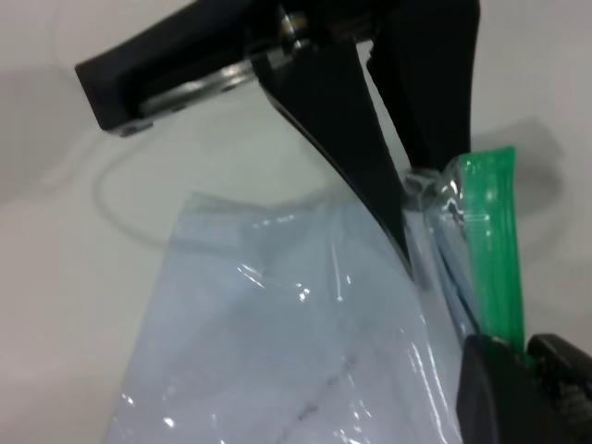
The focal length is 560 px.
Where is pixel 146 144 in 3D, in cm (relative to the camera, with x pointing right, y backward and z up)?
(-8.2, -31.9, 4.6)

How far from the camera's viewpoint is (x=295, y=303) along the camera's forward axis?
0.26m

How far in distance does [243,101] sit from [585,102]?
6.67 inches

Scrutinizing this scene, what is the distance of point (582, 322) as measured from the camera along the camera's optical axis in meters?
0.22

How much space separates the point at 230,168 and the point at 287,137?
34mm

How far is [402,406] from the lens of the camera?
0.22 meters

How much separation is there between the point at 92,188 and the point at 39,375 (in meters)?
0.10

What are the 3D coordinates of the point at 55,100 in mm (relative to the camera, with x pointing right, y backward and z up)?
(-147, -356, 79)

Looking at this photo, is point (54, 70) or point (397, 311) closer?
point (397, 311)

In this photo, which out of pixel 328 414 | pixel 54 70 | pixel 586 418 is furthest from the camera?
pixel 54 70

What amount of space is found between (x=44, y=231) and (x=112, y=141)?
0.06 m

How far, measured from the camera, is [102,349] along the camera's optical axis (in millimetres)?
271

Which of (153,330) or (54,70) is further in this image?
(54,70)

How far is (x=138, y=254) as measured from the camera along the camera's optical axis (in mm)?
289

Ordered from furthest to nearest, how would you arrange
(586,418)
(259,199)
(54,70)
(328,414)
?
(54,70) → (259,199) → (328,414) → (586,418)

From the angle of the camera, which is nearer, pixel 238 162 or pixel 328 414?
pixel 328 414

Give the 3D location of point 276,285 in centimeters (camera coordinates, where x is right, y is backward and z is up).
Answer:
(-0.7, -26.1, -2.7)

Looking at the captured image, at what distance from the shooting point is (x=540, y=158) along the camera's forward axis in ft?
0.83

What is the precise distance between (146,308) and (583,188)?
205 millimetres

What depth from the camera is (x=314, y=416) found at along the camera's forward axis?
0.23m

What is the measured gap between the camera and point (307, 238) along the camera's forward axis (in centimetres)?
26.6

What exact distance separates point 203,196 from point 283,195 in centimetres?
4.4

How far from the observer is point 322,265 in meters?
0.26
